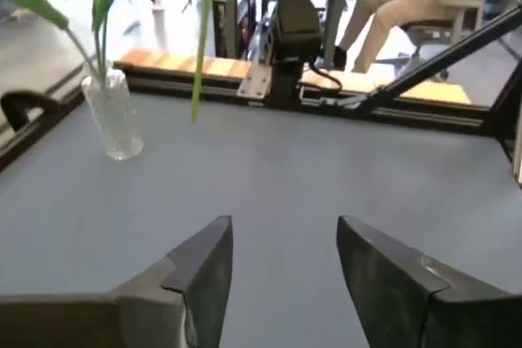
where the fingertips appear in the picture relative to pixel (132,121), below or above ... below
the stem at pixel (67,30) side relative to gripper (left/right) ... left
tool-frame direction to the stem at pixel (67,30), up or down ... up
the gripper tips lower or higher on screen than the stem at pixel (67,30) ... lower
